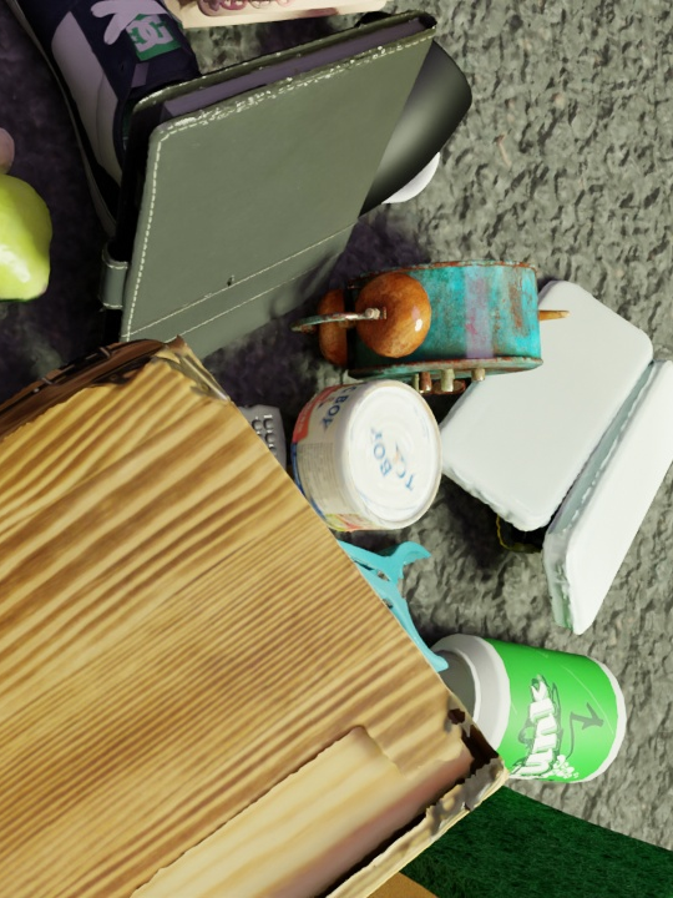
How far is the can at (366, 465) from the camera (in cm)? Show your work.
Opposite edges: (365, 381), (365, 531)
Physical size: about 8.5 cm
Size in the image = 531 - 381 = 150 px
Focal length: about 1140 px
Distance = focal length * physical size / size in the image = 1140 * 8.5 / 150 = 64.6 cm
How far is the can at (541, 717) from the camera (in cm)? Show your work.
Opposite edges: (442, 678), (626, 712)
Physical size: about 12.5 cm
Size in the image = sqrt((626 - 442)^2 + (712 - 678)^2) = 187 px
Distance = focal length * physical size / size in the image = 1140 * 12.5 / 187 = 76.2 cm
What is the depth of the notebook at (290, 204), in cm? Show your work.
Opposite edges: (428, 16), (121, 340)
Physical size: about 22.4 cm
Size in the image = sqrt((428 - 121)^2 + (340 - 16)^2) = 446 px
Distance = focal length * physical size / size in the image = 1140 * 22.4 / 446 = 57.3 cm
